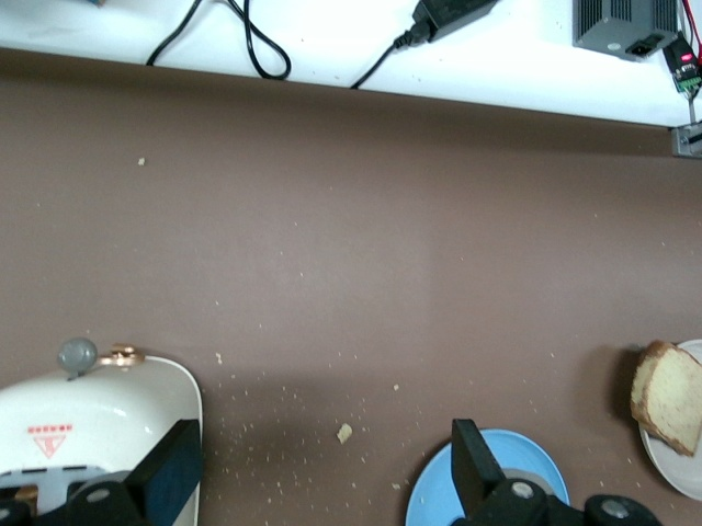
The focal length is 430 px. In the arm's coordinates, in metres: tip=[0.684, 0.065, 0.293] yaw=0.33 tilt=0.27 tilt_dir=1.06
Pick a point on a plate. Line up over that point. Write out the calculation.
Plate: pixel (434, 504)
Spot straight below the gripper: (289, 352)
Error right in the image: about 0.158 m
Error up in the image: about -0.172 m
Image right, in the arm's axes = (cos(yaw), sin(yaw)) = (cos(0.33), sin(0.33)) = (0.946, 0.324)
Image up, in the arm's axes = (-sin(yaw), cos(yaw)) = (-0.324, 0.946)
Move = error right * image right + error up * image up = 0.158 * (0.946, 0.324) + (-0.172) * (-0.324, 0.946) = (0.205, -0.112) m
New position = tip + move = (0.684, 0.065) + (0.205, -0.112) = (0.889, -0.047) m
Distance to move = sqrt(0.205^2 + (-0.112)^2) = 0.234 m
Lined up before moving (within 0.02 m)? 0.234 >= 0.02, so no
